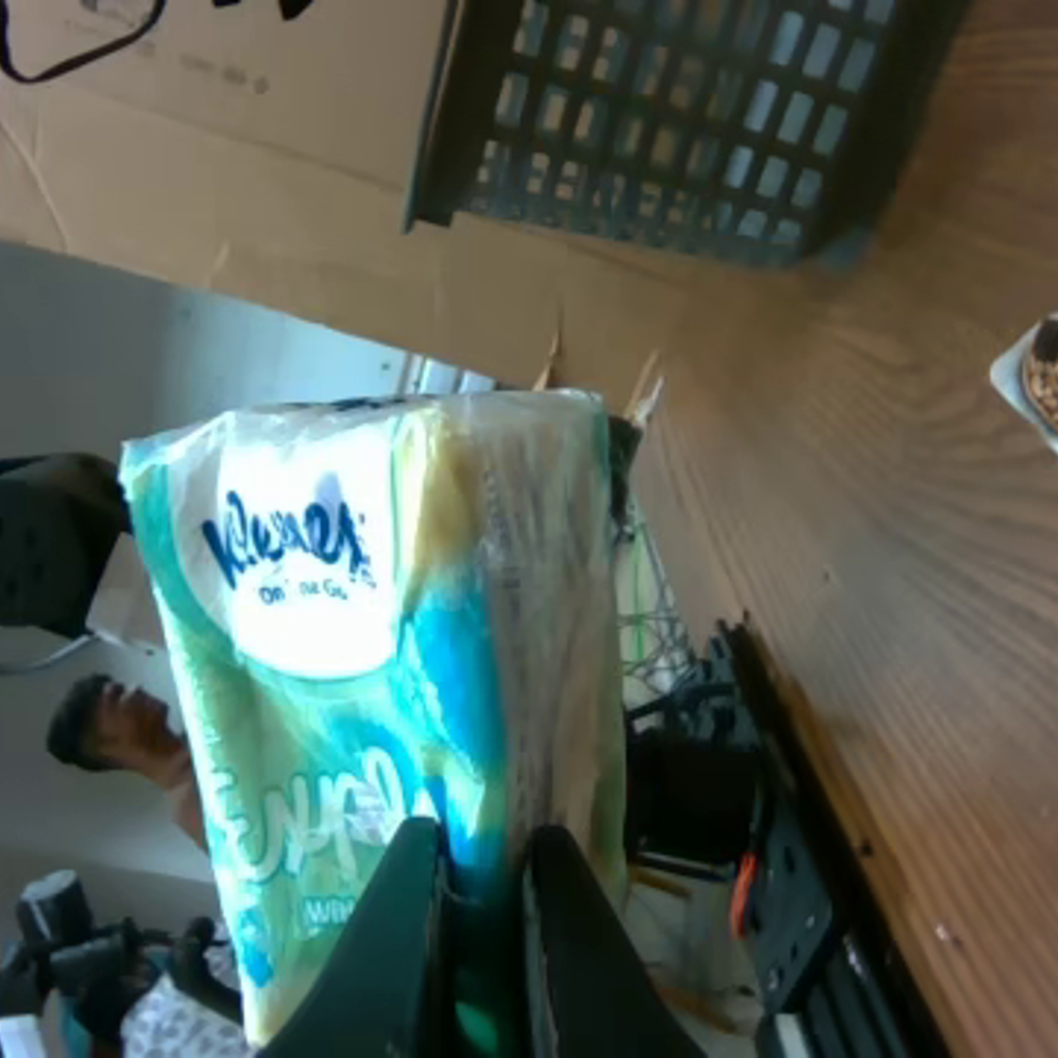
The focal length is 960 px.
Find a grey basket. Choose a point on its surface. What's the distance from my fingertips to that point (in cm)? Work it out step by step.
Where the fingertips would meet: at (509, 874), depth ≈ 9.5 cm
Grey basket: at (686, 127), depth ≈ 54.3 cm
Ahead = object depth - fingertip depth = 54.3 - 9.5 = 44.8 cm
Right of the fingertips ≈ 10.0 cm
Down from the fingertips ≈ -26.2 cm
Distance = √(ahead² + right² + down²) = √(44.8² + 10.0² + (-26.2)²) = 52.9 cm
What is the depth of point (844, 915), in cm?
40.7
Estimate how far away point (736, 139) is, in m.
0.548
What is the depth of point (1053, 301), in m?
0.405
